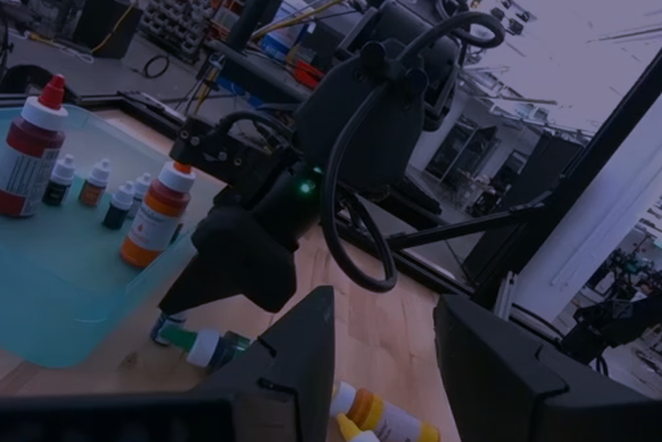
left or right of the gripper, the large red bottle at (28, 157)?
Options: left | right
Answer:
left
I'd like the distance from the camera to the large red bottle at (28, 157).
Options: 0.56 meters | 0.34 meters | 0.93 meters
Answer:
0.34 meters
